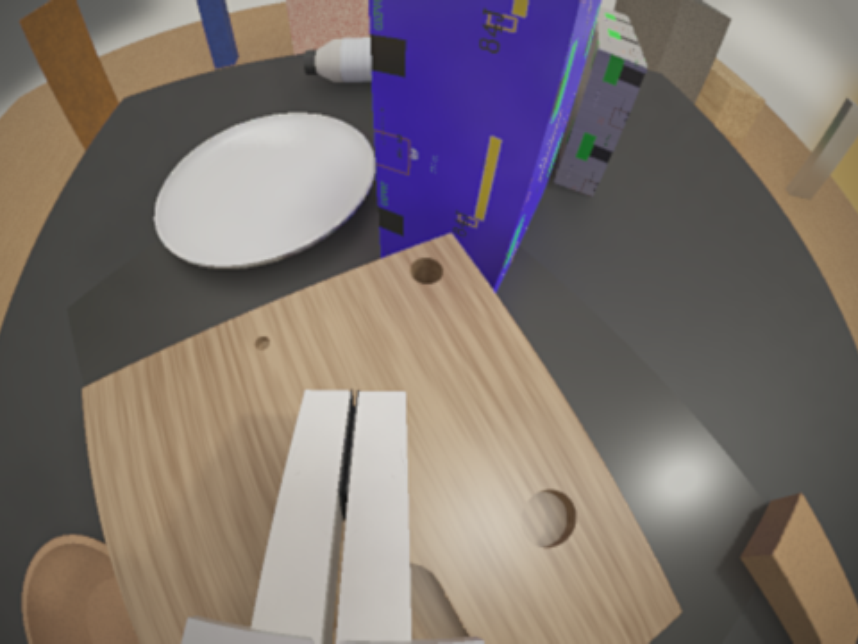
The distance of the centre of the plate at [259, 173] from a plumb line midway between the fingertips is 221 mm.
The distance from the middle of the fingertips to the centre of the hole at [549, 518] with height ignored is 65 mm.
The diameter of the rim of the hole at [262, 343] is 6 mm.
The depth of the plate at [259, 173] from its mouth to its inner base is 13 mm.
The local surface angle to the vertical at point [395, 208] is 0 degrees.
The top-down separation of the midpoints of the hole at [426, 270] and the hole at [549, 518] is 97 mm.
